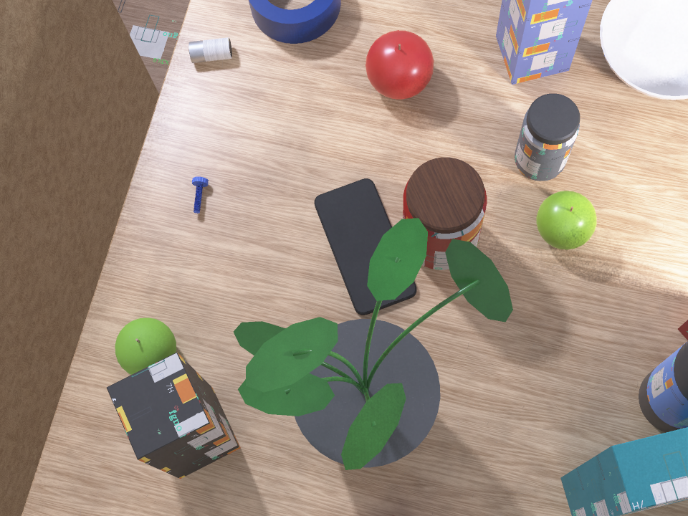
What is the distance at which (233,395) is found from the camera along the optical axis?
1.132 meters

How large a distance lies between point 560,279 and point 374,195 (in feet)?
0.772

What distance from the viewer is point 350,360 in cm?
100.2

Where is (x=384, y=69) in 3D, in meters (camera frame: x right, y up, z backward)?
(0.047, 0.218, -1.171)

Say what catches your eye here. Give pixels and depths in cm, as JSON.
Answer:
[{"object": "jar", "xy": [446, 205], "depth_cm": 104.1}, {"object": "phone", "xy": [356, 238], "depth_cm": 117.2}]

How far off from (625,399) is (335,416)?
34.0cm

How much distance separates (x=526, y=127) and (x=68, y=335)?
969 millimetres

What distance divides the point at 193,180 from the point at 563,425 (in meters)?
0.510

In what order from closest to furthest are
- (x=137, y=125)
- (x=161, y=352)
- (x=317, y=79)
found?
(x=161, y=352) → (x=317, y=79) → (x=137, y=125)

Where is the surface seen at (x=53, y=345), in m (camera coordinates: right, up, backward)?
(-0.485, -0.145, -1.685)

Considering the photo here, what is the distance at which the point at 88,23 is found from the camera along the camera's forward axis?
1.548 m

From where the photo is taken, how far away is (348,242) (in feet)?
3.841

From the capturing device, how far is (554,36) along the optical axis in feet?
3.733

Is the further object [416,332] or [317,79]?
[317,79]

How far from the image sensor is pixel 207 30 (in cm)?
127.5

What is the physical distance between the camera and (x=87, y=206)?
1.699m

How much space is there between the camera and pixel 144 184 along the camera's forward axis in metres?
1.216

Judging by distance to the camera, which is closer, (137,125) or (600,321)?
(600,321)
